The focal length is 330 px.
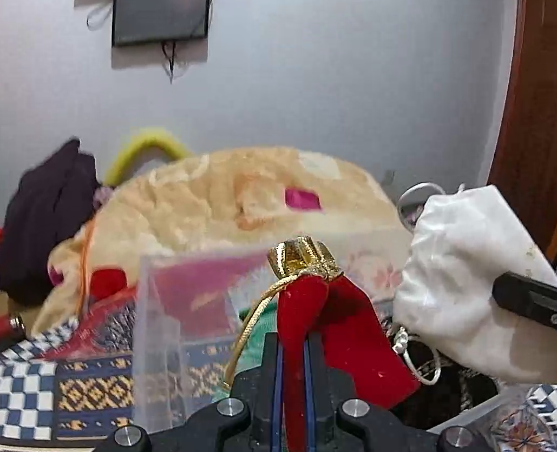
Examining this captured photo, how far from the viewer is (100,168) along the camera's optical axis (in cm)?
135.6

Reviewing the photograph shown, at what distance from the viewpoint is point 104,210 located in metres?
0.688

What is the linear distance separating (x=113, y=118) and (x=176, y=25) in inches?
18.80

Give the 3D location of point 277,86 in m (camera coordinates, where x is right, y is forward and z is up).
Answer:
(-0.008, 1.452, 0.651)

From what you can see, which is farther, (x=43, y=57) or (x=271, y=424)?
(x=43, y=57)

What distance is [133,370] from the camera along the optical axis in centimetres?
13.1

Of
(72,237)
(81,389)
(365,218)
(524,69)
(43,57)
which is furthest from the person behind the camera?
(524,69)

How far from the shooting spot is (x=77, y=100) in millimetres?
1183

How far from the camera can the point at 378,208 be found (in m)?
0.787

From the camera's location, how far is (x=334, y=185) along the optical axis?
2.646 ft

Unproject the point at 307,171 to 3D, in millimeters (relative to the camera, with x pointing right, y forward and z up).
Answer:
(70, 805, 135)

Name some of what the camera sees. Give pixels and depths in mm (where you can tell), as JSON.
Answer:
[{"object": "red velvet pouch", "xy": [351, 336], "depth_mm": 139}, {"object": "patterned bed cover", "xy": [23, 396], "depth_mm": 173}, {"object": "clear plastic bin", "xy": [164, 336]}, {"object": "wooden door", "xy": [549, 99], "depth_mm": 1418}]

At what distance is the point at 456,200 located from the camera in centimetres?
16.8

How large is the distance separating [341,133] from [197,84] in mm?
766

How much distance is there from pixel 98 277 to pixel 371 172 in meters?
1.607

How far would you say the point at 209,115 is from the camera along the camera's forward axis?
1.421 metres

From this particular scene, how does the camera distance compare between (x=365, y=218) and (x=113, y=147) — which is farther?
(x=113, y=147)

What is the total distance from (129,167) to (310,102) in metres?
0.899
